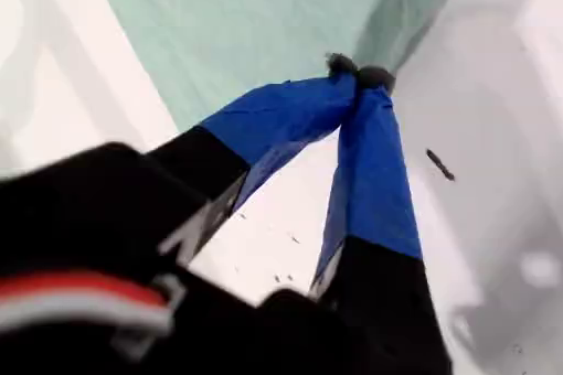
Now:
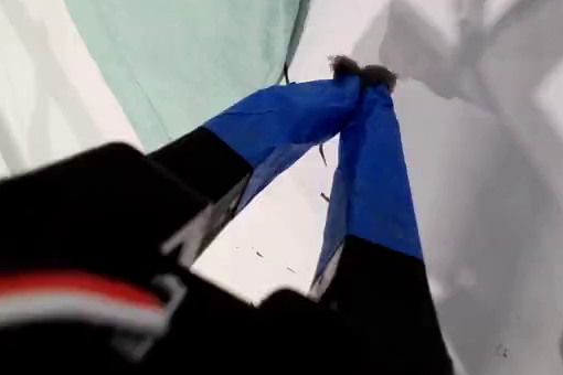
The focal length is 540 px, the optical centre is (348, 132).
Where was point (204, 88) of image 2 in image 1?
hidden
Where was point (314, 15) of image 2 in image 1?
[417, 56]
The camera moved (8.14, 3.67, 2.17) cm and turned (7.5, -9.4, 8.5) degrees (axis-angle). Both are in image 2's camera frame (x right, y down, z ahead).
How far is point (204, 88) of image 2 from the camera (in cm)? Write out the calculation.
Match in image 1: hidden, so can't triangulate
Depth by eye ≈ 29.4 cm
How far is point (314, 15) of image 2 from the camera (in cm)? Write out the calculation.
Match in image 1: (417, 56)
Lens distortion: small
Corrected for the turn = (417, 56) rotated by (-7.5, 9.4, -8.5) degrees = (501, 110)
Disparity in x = 501 - 314 = 187 px
Pixels from centre = 501 - 348 = 153 px
Depth = (focal length * move right - pixels from centre * move ahead) / disparity = (540 * 8.14 - 153 * 2.17) / 187 = (4395.6 - 332.01) / 187 = 4063.59 / 187 = 21.7 cm
